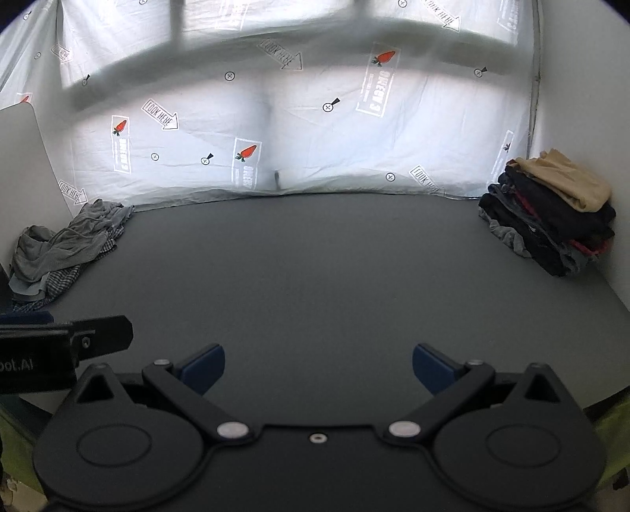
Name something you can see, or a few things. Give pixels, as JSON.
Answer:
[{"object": "pale board", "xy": [23, 166]}]

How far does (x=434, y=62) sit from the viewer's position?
0.634 meters

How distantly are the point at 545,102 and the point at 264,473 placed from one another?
1.100 m

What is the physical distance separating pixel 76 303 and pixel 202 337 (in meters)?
0.393

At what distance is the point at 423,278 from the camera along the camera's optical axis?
21.69 inches

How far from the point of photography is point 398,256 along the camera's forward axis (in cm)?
61.0

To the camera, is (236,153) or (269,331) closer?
(269,331)

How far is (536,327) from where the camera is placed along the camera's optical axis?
425 millimetres

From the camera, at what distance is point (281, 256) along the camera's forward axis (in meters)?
0.623

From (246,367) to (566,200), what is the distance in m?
0.739

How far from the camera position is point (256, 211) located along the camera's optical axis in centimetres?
81.3

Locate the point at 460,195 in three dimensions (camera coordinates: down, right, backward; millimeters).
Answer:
(-257, 468, -897)

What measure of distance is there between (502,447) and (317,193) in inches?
35.49

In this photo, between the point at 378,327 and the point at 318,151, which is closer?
the point at 378,327

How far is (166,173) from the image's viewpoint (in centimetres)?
82.7

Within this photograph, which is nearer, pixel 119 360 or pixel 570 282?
pixel 119 360

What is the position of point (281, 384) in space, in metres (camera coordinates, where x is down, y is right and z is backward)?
(0.155, -0.056, -0.377)

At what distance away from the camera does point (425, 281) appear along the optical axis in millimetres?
542
